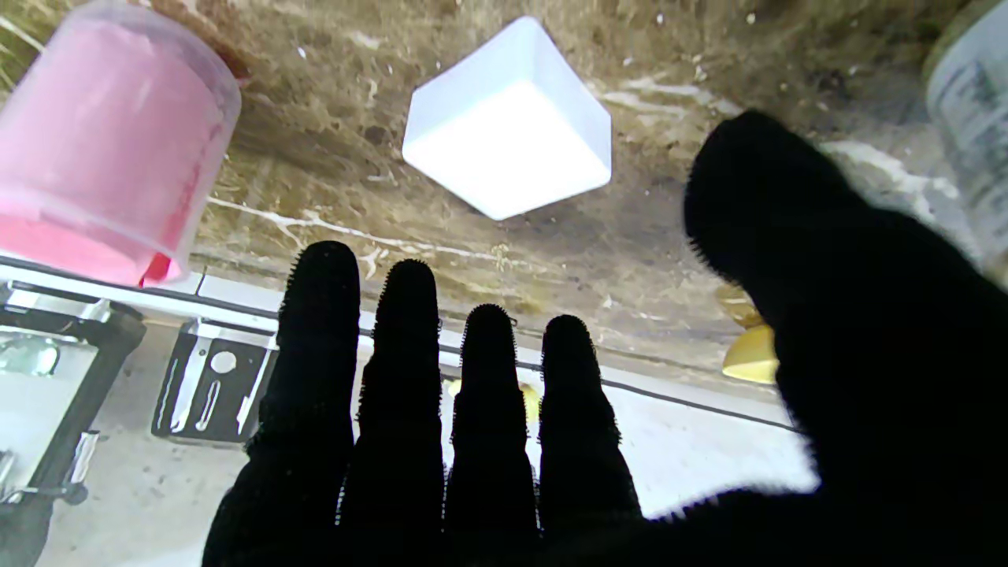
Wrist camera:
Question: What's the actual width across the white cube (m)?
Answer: Looks like 0.064 m.

